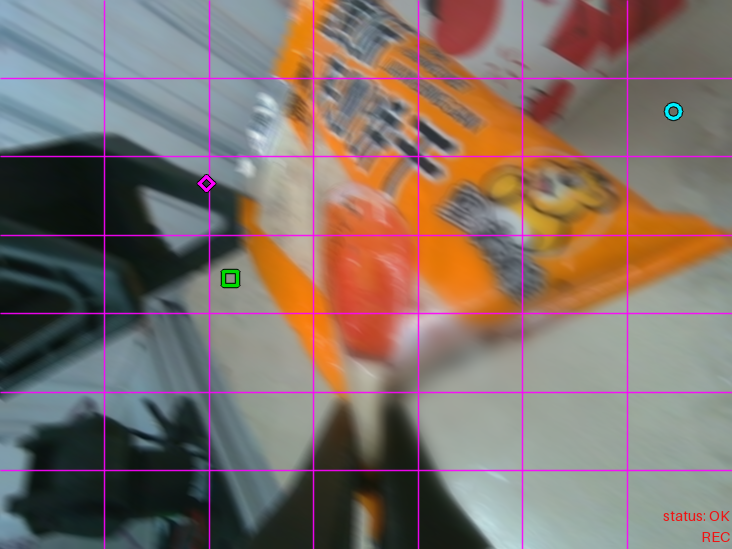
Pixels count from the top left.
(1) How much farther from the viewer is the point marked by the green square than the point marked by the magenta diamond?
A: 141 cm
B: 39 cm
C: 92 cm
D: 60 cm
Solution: B: 39 cm
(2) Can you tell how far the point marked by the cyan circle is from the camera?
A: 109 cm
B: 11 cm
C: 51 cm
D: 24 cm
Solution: D: 24 cm
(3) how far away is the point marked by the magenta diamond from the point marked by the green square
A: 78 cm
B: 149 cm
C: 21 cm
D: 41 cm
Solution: D: 41 cm
